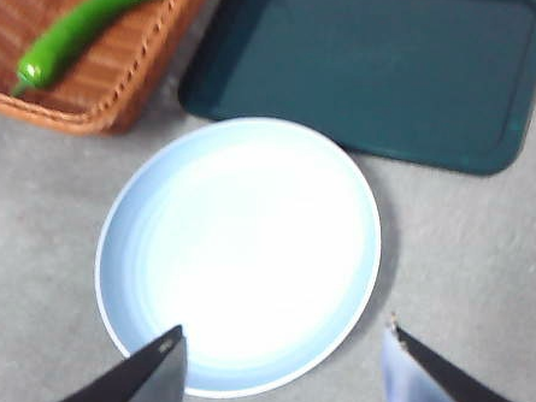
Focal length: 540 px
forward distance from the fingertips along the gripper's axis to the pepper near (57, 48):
14.7 inches
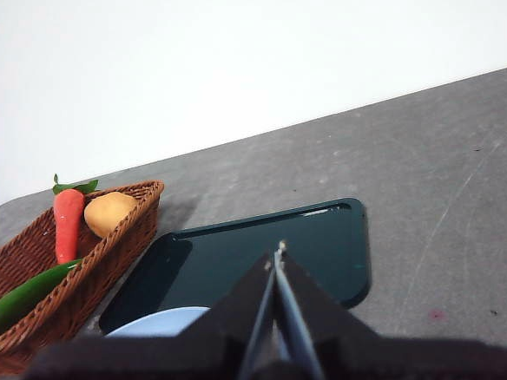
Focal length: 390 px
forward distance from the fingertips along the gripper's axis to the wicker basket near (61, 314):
7.5 inches
